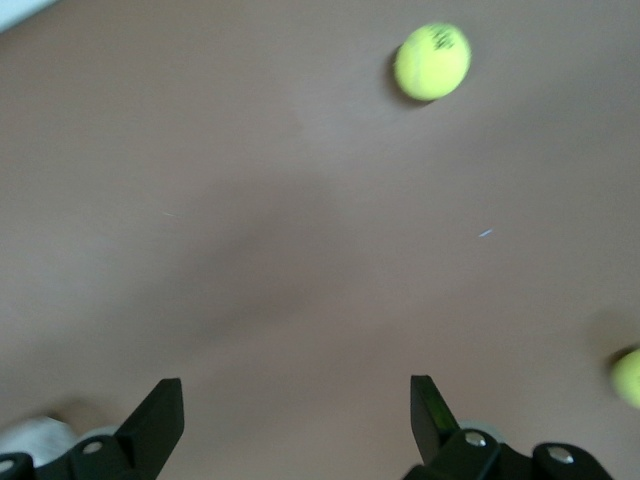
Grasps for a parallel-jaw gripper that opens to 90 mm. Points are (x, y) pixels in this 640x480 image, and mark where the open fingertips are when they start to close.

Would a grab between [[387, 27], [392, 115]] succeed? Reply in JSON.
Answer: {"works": false, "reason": "slips"}

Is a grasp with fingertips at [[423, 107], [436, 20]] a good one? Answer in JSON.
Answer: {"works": true}

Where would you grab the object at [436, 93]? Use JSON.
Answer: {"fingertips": [[406, 25], [453, 102]]}

